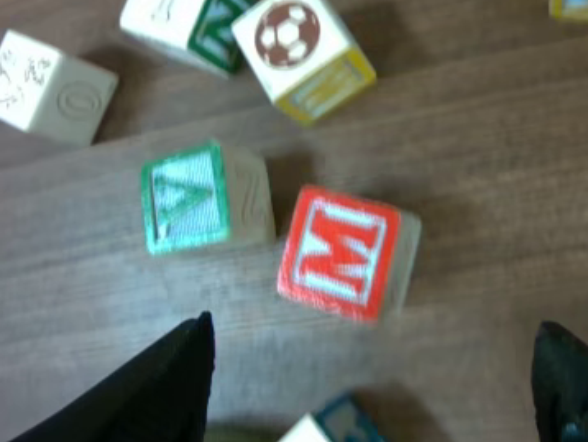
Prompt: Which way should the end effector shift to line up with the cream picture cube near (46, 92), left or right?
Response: The cream picture cube near (46, 92)? left.

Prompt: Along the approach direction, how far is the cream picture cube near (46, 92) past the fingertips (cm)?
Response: I'd say 10.4 cm.

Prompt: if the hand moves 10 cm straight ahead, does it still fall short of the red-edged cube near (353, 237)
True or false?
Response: False.

